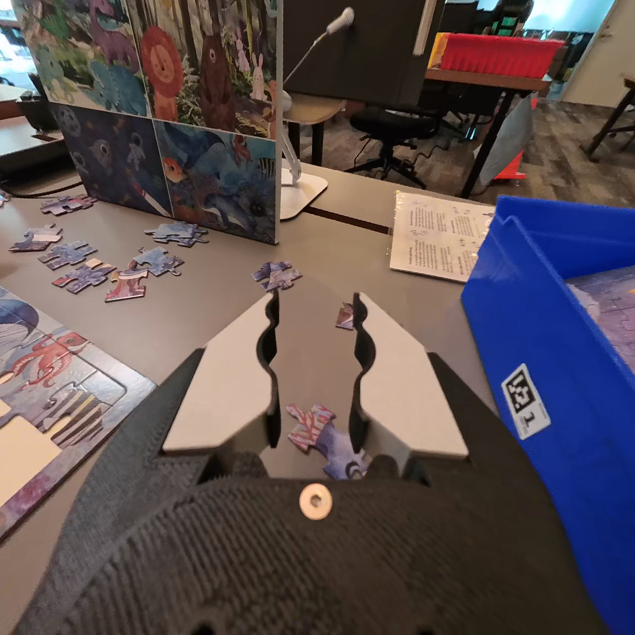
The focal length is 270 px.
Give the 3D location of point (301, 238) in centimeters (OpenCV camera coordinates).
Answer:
(-2.1, -10.2, 34.7)

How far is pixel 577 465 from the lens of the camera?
0.13m

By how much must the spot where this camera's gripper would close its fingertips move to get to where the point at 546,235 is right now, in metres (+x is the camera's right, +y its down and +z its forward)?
(0.196, -0.056, 0.076)

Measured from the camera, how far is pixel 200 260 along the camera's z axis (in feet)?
1.01

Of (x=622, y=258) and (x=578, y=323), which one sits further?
(x=622, y=258)

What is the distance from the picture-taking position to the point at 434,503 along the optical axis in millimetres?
50

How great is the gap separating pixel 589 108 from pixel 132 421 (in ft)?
24.19

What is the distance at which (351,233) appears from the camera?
1.183ft

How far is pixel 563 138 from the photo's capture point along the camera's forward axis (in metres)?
3.32

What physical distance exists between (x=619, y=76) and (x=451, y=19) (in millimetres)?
5273

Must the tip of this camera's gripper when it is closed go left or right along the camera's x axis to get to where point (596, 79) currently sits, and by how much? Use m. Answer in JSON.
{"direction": "right", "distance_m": 4.688}

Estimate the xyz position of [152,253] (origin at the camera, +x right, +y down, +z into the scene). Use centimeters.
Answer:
(-19.1, -7.4, 30.9)

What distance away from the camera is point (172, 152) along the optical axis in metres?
0.31

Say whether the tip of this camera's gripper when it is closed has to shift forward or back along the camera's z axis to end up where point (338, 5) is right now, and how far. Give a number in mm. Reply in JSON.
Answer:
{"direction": "forward", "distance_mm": 78}

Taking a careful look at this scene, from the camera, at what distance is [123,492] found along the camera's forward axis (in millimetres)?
55

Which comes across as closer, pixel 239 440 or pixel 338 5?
pixel 239 440

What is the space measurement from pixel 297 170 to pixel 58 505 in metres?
0.46

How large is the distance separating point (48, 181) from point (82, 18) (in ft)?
0.85

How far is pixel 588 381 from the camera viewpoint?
12.5 cm

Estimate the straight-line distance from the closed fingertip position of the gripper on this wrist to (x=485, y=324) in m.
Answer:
0.16

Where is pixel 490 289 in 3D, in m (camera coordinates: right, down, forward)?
(0.144, -0.024, 0.222)

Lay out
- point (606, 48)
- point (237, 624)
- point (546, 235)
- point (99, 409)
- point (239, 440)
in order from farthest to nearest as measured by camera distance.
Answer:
point (606, 48) → point (546, 235) → point (99, 409) → point (239, 440) → point (237, 624)

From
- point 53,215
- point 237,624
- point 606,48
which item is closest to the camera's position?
point 237,624

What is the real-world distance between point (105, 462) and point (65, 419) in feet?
0.59

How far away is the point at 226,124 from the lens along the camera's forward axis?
27.1 cm

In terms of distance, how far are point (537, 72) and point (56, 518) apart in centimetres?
171.5

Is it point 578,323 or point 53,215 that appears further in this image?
point 53,215
